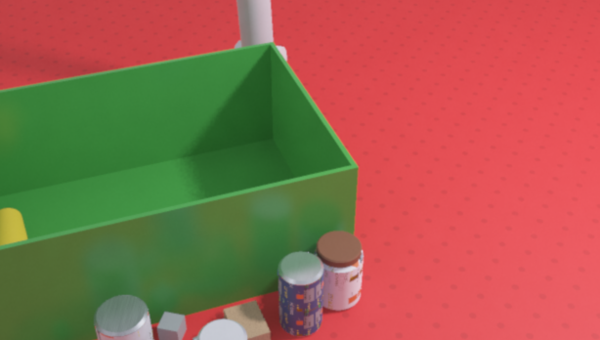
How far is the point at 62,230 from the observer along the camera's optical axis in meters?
1.309

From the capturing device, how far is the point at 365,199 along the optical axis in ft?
4.520

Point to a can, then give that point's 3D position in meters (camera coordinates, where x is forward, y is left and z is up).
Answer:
(300,293), at (1.066, -0.001, -0.176)

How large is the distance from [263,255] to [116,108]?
1.393 feet

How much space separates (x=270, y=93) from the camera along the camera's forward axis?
145.1 centimetres

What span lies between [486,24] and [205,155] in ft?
2.821

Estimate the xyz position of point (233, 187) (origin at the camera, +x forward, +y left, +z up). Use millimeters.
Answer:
(1401, 126, -32)

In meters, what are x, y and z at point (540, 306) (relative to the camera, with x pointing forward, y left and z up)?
(1.179, -0.379, -0.214)

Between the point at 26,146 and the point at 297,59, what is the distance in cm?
69.0

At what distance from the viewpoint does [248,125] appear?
4.855ft

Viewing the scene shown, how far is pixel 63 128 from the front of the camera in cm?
134.0

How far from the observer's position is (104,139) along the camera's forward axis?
4.537 ft

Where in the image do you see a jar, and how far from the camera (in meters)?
[340,269], 1.113 meters

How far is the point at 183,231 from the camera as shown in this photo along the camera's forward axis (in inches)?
41.55

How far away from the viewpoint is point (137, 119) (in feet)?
4.536

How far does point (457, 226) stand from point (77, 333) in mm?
662
